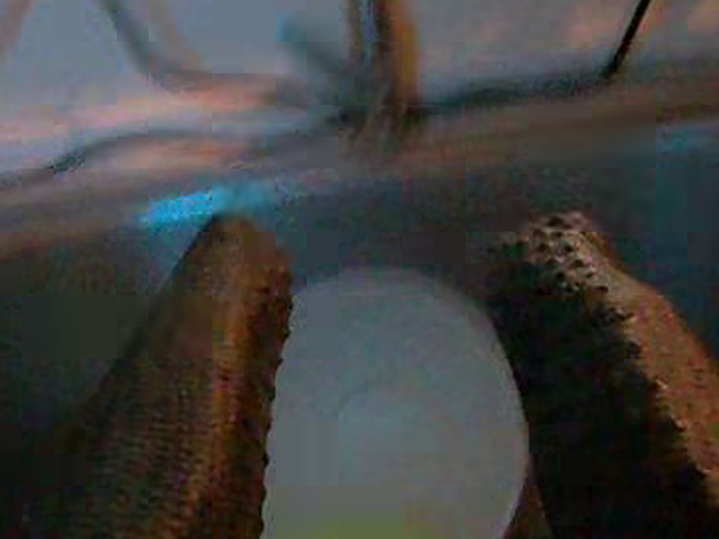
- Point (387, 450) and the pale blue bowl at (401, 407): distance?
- Somewhere around 2.4 centimetres.
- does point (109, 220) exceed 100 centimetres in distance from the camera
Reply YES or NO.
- NO
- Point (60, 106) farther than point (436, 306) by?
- 9.7 centimetres more distance.
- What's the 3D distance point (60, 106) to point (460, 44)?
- Around 27.8 centimetres.
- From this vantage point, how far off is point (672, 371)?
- That's 7.1 centimetres.
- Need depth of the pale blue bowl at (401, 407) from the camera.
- That's 43.8 centimetres.
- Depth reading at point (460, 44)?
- I'd estimate 52.3 centimetres.
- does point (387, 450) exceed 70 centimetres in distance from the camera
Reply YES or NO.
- NO
